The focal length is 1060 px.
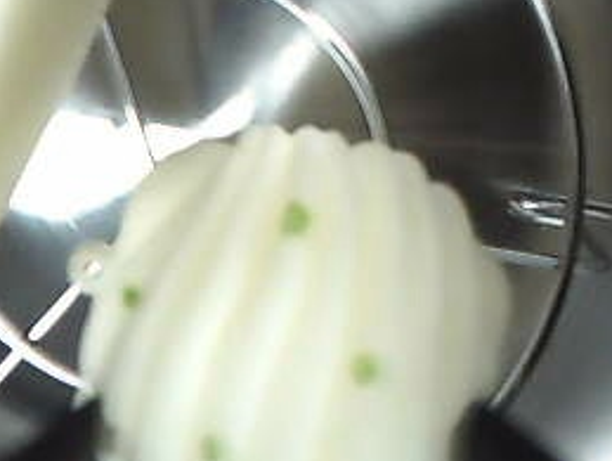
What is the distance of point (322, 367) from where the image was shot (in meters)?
0.104

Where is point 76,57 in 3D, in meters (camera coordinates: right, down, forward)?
(-0.026, -0.019, 0.118)

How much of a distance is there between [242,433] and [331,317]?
1.4 centimetres

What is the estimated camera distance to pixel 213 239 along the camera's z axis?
0.359 ft

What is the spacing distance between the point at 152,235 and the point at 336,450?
0.030 meters

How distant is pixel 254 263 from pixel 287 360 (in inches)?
0.41

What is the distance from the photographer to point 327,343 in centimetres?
10.4

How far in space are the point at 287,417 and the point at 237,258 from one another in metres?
0.016

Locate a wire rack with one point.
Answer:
(539,202)

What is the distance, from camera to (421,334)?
0.354ft

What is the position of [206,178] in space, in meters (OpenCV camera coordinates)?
(-0.011, -0.006, 0.114)

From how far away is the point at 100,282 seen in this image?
116mm

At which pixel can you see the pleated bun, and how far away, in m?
(289, 362), 0.104 m

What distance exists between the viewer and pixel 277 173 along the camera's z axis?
0.111m

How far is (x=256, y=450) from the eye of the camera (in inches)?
4.08

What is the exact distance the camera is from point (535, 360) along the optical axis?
16.2 cm
